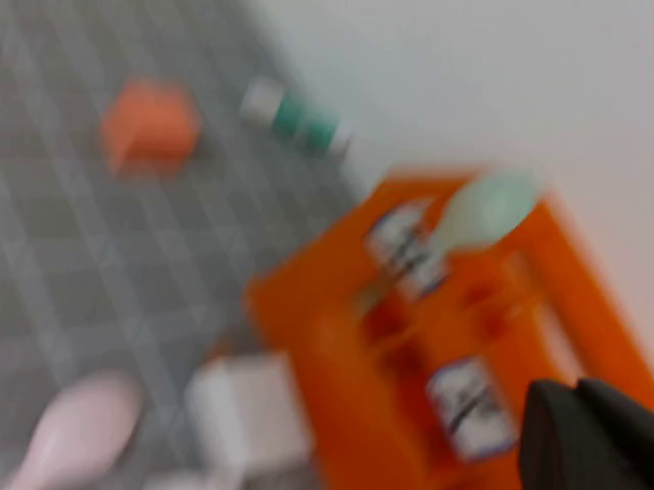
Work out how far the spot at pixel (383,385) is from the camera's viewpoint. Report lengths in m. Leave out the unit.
0.312
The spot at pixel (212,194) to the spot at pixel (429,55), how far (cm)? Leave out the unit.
17.5
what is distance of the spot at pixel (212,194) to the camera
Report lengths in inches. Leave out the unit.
14.3
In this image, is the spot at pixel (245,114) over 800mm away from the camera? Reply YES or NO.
NO
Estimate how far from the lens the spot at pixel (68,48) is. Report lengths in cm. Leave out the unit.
35.3
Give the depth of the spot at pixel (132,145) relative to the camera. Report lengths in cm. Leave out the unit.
34.2
